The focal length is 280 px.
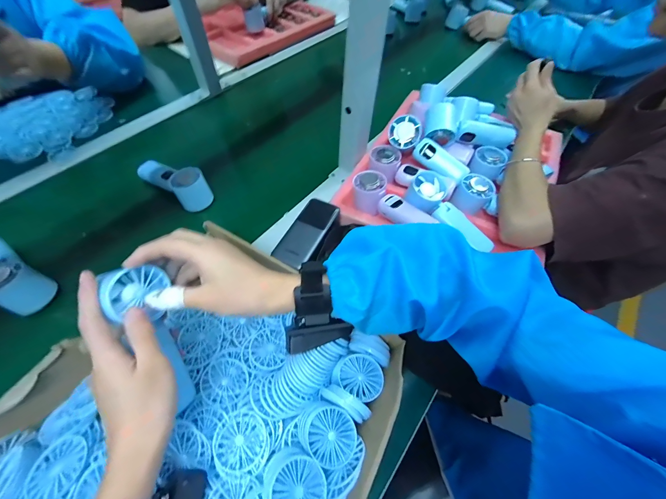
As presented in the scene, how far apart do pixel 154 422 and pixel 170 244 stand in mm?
146

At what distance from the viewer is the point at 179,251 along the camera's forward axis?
249mm

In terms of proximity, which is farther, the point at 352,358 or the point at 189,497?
the point at 352,358

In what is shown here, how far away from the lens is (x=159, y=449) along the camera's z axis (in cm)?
22.7

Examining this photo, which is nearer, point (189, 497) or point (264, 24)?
point (189, 497)

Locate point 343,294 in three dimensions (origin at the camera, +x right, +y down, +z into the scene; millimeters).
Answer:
(10, 43, 267)

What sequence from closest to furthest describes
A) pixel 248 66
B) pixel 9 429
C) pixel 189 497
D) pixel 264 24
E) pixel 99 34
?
1. pixel 189 497
2. pixel 9 429
3. pixel 99 34
4. pixel 248 66
5. pixel 264 24

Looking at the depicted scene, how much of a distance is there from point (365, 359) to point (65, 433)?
1.030ft

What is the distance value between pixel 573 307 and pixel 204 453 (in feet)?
1.236

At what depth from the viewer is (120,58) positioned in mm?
615

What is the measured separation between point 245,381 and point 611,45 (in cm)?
113.5

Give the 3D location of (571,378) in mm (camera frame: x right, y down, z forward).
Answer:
(175, 95, 207)

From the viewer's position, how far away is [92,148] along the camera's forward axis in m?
0.602

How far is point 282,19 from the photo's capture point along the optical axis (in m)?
0.888

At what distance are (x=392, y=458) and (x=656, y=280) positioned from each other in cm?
54.5

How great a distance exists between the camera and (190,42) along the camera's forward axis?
1.964 ft

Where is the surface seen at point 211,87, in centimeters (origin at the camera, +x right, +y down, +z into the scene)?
(-29.3, -38.9, 67.9)

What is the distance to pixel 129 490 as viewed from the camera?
203 mm

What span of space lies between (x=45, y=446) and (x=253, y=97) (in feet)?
3.585

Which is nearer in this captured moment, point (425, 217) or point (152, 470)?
point (152, 470)

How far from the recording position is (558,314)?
243 millimetres

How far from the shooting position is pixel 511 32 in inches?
32.71

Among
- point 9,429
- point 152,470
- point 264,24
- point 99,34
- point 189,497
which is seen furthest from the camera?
point 264,24
